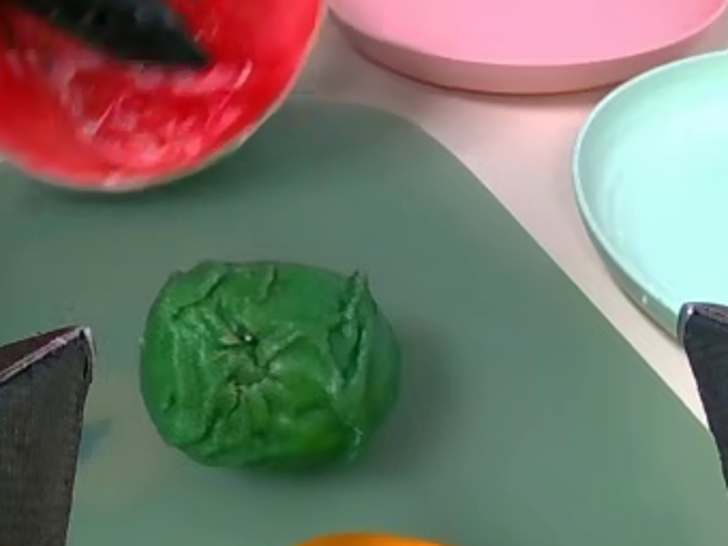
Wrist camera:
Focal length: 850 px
From this vantage point, how far off is the spot at pixel (465,407)?

23.0 centimetres.

How far does the camera sit from the spot at pixel (686,232)?

28.9 centimetres.

Which object lies further away from the lens, the spot at pixel (28,208) or the spot at pixel (562,112)?

The spot at pixel (562,112).

Is the spot at pixel (637,232) more in the foreground than the spot at pixel (506,142)?

Yep.

Let me know whether the spot at pixel (170,373) is farther from the camera than 10 centimetres.

Yep.

Quick check: how far is the spot at pixel (506,142) from the spot at pixel (562,112)?

3.4 centimetres.

The spot at pixel (686,232) is how far from the spot at pixel (170,373)?

18.5 centimetres.

